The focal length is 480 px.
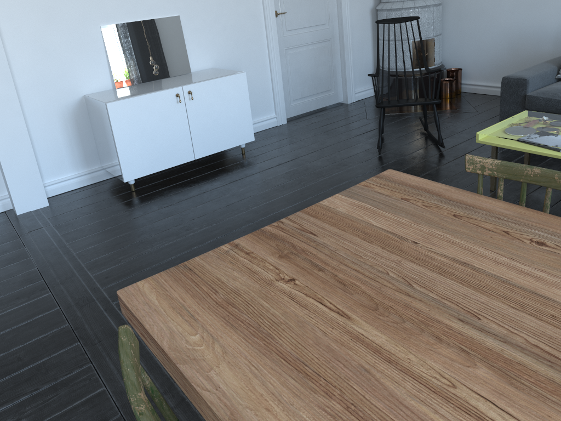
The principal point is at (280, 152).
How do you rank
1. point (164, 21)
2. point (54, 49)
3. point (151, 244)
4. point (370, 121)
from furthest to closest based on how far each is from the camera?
1. point (370, 121)
2. point (164, 21)
3. point (54, 49)
4. point (151, 244)

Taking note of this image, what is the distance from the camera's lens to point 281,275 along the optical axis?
118 centimetres

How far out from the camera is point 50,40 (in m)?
3.64

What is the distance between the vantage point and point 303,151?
423 cm

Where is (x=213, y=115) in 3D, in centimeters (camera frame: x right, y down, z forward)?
(-55, -31, 398)

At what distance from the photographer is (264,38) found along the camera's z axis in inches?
189

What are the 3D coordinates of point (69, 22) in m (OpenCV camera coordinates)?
(-1.62, -1.00, 3.70)

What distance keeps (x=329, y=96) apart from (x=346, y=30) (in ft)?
2.49

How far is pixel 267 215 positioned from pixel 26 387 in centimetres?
161

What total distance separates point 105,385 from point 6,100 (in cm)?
232

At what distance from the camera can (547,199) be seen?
4.50 feet

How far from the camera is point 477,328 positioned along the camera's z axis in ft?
3.08

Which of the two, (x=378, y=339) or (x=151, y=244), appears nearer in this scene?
(x=378, y=339)

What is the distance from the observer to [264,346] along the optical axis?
0.95m

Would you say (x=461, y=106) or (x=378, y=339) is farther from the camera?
(x=461, y=106)

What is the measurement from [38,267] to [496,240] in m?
2.54

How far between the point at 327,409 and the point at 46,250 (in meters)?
2.66

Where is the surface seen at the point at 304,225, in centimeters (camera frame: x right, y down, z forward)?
(7, 21, 142)

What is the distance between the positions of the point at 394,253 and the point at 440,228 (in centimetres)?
18

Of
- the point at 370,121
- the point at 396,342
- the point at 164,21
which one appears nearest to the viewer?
the point at 396,342

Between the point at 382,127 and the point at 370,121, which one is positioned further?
the point at 370,121

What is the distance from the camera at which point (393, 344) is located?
36.3 inches

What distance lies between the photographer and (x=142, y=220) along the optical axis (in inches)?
128
